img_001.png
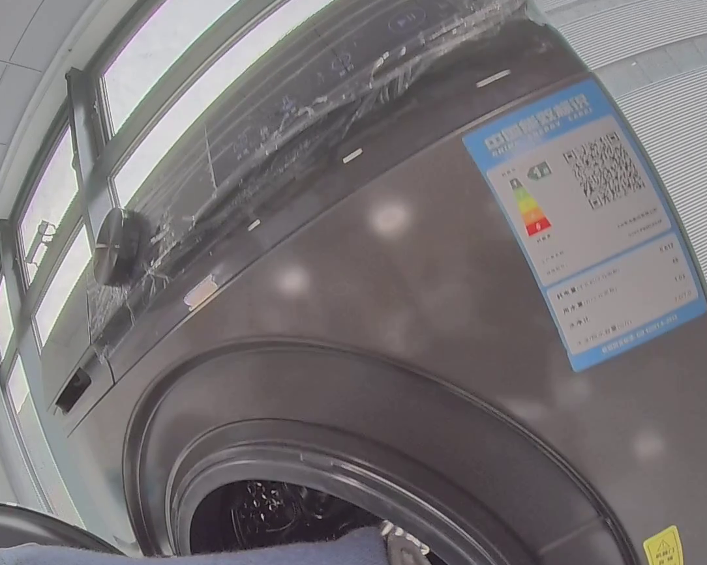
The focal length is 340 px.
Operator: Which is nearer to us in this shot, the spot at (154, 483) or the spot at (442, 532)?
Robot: The spot at (442, 532).
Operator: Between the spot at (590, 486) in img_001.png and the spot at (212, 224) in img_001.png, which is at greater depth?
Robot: The spot at (212, 224) in img_001.png.
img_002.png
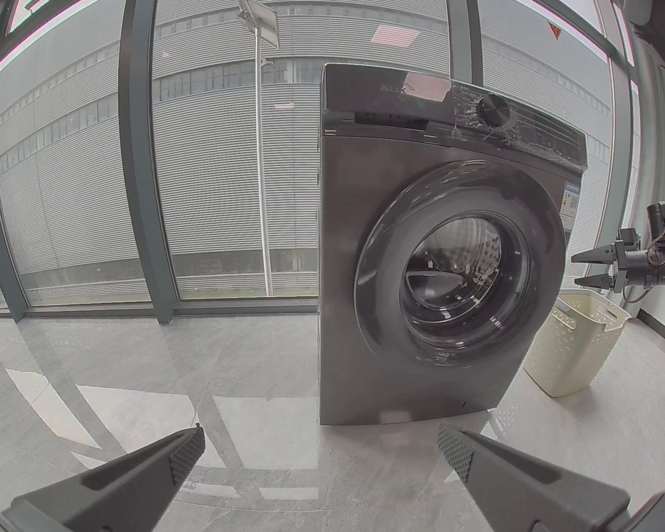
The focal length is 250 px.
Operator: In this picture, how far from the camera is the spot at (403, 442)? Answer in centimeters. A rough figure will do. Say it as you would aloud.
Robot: Fifty-seven centimetres.
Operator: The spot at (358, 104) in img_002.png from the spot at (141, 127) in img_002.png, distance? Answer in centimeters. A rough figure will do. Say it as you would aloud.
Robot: One hundred eight centimetres.
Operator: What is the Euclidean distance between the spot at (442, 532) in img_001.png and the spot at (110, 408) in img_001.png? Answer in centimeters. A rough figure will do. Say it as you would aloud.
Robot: Thirty centimetres.
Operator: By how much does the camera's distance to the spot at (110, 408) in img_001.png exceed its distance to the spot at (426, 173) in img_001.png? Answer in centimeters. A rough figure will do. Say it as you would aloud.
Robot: Eleven centimetres.
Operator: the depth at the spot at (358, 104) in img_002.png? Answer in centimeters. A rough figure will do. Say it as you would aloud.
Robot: Thirty-five centimetres.
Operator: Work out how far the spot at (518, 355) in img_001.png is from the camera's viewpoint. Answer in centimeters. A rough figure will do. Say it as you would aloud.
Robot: Thirteen centimetres.
